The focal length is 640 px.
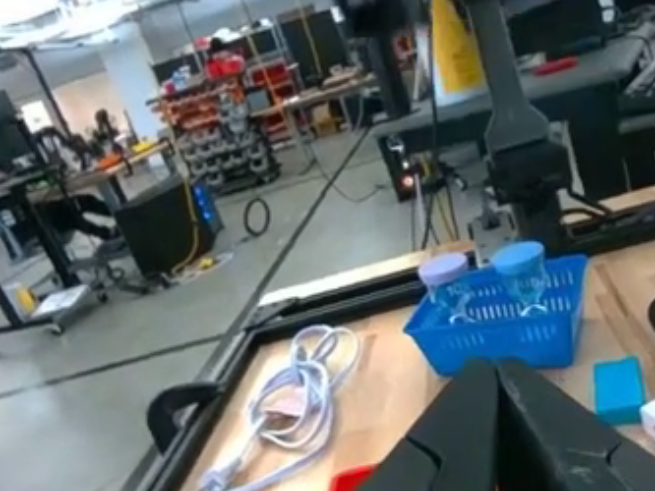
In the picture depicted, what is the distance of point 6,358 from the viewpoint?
4066 mm

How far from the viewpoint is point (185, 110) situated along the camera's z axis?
17.268ft

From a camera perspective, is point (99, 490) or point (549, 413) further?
point (99, 490)

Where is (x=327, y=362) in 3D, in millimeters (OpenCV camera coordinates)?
(2, 122, 671)

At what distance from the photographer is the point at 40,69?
506.8cm

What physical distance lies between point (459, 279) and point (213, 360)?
254.3cm

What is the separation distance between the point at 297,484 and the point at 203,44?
4.990m

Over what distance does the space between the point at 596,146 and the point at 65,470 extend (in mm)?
2313

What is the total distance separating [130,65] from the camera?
5193mm

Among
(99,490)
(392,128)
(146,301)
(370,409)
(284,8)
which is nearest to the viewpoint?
(370,409)

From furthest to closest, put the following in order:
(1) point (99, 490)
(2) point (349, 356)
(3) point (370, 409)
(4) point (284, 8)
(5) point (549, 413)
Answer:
(4) point (284, 8) → (1) point (99, 490) → (2) point (349, 356) → (3) point (370, 409) → (5) point (549, 413)

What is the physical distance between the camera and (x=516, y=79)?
670mm

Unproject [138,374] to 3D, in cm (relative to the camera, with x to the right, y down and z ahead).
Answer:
(-86.1, 60.5, 313.4)

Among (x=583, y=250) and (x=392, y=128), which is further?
(x=392, y=128)

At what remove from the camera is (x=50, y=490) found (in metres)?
2.425

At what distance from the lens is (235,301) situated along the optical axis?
11.850 feet

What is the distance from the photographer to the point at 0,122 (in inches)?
152.88

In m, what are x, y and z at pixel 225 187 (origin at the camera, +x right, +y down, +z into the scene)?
(-0.830, -0.483, 5.616)

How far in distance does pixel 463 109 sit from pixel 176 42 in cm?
452.6

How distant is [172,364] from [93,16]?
10.113ft

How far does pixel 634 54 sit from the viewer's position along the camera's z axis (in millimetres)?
1047

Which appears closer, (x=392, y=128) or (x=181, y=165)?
(x=392, y=128)

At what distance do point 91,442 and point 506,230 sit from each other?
2.336 m
